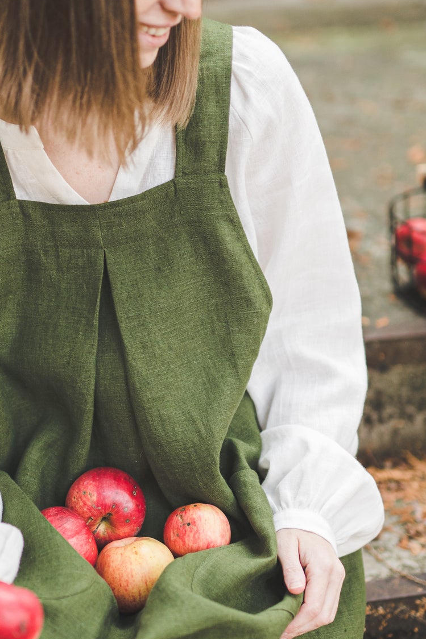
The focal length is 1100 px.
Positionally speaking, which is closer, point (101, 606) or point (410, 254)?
point (101, 606)

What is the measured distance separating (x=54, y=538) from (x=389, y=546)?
3.18 ft

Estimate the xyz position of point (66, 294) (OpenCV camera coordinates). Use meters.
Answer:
(-0.22, -0.04, 1.68)

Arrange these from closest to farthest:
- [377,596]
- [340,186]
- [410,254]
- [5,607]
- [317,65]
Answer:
[5,607] < [377,596] < [410,254] < [340,186] < [317,65]

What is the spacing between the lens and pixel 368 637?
2165 millimetres

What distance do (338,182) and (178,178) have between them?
1.90m

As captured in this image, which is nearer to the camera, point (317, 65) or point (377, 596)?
point (377, 596)

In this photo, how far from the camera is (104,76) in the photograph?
1.51 metres

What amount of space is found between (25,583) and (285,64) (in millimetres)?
879

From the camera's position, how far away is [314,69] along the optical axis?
4.60 m

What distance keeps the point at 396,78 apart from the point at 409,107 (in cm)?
41

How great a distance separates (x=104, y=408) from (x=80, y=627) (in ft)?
1.24

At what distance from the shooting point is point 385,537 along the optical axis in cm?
237

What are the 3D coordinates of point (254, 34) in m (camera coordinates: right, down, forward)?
(0.06, -0.45, 1.77)

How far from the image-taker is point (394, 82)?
14.7 ft

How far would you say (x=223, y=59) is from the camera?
1710 millimetres

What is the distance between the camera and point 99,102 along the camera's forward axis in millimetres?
1538

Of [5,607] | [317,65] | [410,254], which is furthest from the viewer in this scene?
[317,65]

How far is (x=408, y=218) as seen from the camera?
301 cm

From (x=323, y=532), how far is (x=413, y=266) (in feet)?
4.06

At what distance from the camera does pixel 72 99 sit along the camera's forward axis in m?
1.54

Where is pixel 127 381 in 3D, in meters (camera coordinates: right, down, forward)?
(-0.13, 0.10, 1.71)
